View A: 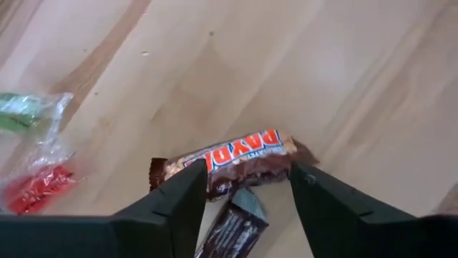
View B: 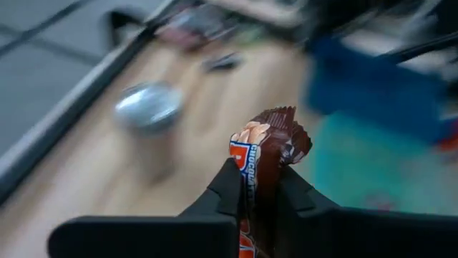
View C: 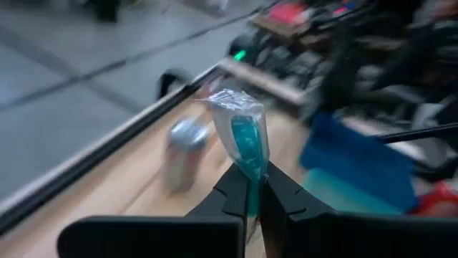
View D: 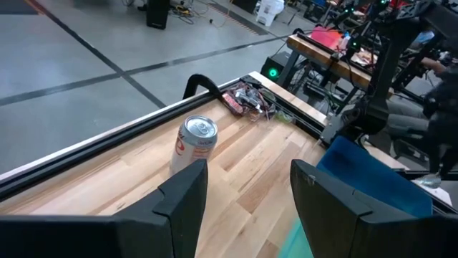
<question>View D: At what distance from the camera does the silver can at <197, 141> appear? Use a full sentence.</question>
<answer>The image puts the silver can at <197, 141> at a depth of 36cm.</answer>
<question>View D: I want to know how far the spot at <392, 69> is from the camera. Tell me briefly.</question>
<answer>The spot at <392, 69> sits 59cm from the camera.</answer>
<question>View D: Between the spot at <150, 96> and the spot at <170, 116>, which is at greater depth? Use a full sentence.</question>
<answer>Of the spot at <150, 96> and the spot at <170, 116>, the more distant from the viewpoint is the spot at <150, 96>.</answer>
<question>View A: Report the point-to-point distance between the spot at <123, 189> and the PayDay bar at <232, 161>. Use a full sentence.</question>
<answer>In the real scene, the spot at <123, 189> and the PayDay bar at <232, 161> are separated by 8cm, point to point.</answer>
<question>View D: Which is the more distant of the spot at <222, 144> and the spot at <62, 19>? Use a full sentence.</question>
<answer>Between the spot at <222, 144> and the spot at <62, 19>, the more distant from the lens is the spot at <62, 19>.</answer>
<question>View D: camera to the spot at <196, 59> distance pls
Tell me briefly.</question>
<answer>The depth at the spot at <196, 59> is 292cm.</answer>
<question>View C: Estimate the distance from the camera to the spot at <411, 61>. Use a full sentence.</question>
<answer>The distance between the lens and the spot at <411, 61> is 25cm.</answer>
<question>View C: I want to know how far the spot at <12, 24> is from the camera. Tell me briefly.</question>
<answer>The spot at <12, 24> sits 233cm from the camera.</answer>
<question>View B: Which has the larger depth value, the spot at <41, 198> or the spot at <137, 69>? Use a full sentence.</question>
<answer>Depth comparison of the spot at <41, 198> and the spot at <137, 69>: the farther is the spot at <137, 69>.</answer>
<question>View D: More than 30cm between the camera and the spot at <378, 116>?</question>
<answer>Yes.</answer>
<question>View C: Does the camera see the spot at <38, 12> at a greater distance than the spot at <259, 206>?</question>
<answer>Yes.</answer>
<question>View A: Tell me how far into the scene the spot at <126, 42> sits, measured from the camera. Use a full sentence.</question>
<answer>The estimated depth of the spot at <126, 42> from the camera is 15cm.</answer>
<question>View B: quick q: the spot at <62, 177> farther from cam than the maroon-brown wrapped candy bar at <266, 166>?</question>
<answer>Yes.</answer>
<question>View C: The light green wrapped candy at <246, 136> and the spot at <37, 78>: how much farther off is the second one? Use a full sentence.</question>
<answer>The front-to-back separation from the light green wrapped candy at <246, 136> back to the spot at <37, 78> is 175cm.</answer>
